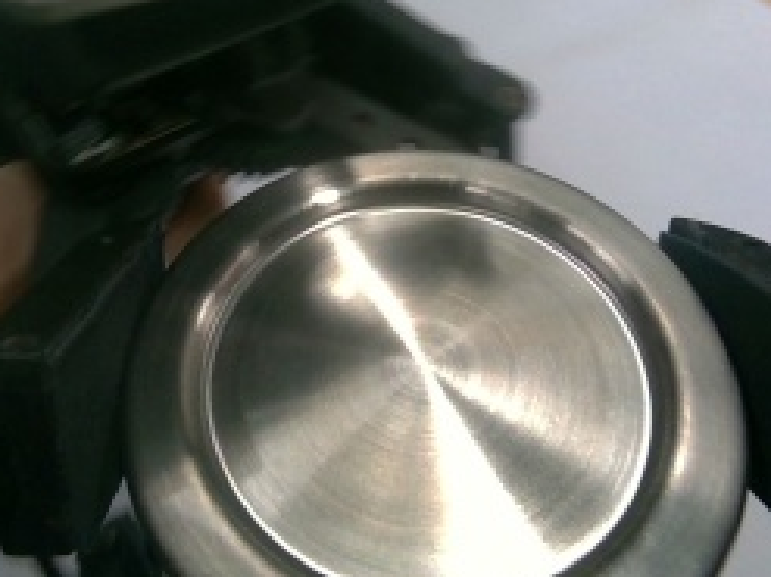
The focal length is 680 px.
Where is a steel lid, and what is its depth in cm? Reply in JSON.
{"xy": [438, 419], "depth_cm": 7.2}
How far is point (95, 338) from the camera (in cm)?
7.0
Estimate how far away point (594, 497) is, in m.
0.068
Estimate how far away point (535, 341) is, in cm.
7.7
